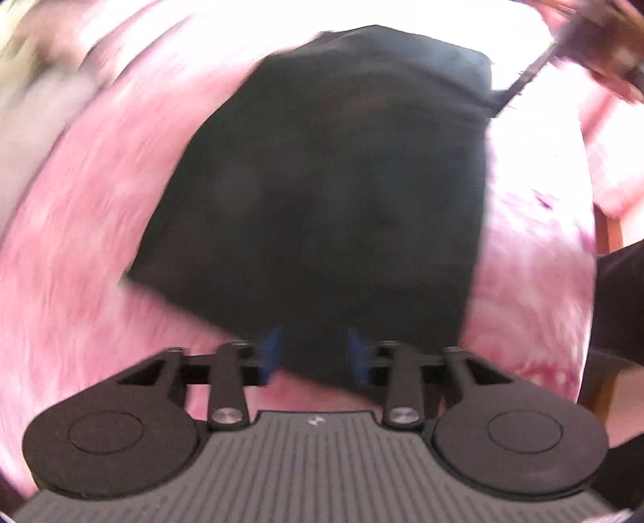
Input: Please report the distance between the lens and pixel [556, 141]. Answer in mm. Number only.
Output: 291
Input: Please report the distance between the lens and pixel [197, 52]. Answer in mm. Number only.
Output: 432
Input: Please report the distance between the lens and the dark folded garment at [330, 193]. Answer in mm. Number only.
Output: 267
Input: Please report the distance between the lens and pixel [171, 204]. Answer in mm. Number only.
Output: 279
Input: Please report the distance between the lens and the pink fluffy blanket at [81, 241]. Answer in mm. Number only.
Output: 292
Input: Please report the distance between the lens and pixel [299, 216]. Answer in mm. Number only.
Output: 260
